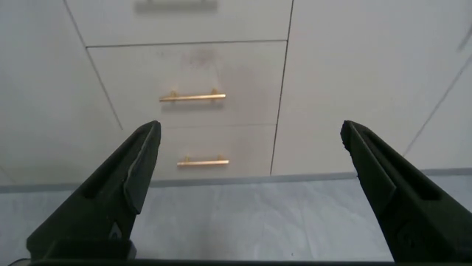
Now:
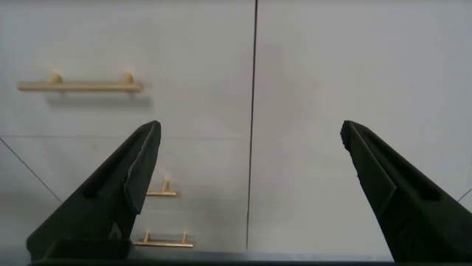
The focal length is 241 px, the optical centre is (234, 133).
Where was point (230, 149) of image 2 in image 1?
[271, 47]
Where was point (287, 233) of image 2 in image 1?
[304, 148]
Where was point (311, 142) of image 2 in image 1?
[330, 38]
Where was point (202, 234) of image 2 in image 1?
[234, 153]
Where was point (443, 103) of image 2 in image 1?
out of view
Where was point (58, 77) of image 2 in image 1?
out of view
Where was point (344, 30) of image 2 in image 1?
out of view
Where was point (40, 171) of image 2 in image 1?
[118, 78]
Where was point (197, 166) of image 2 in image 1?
[244, 67]
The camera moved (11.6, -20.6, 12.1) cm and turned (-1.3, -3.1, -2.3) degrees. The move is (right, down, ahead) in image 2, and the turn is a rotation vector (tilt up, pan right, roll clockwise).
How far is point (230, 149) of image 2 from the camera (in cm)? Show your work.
Match in image 1: (271, 47)
Lens distortion: small
Corrected for the turn = (271, 47) rotated by (1.3, 3.1, 2.3) degrees = (288, 42)
Disparity in y = 42 - 149 = -107 px
Pixels from centre = 42 - 133 = -91 px
Depth = (focal length * move down - pixels from centre * move ahead) / disparity = (241 * (-20.6) - (-91) * 12.1) / (-107) = (-4964.6 - (-1101.1)) / (-107) = -3863.5 / (-107) = 36.1 cm
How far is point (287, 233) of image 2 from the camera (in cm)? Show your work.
Match in image 1: (304, 148)
Lens distortion: small
Corrected for the turn = (304, 148) rotated by (1.3, 3.1, 2.3) degrees = (318, 146)
Disparity in y = 146 - 233 = -87 px
Pixels from centre = 146 - 133 = 13 px
Depth = (focal length * move down - pixels from centre * move ahead) / disparity = (241 * (-20.6) - 13 * 12.1) / (-87) = (-4964.6 - 157.3) / (-87) = -5121.9 / (-87) = 58.9 cm
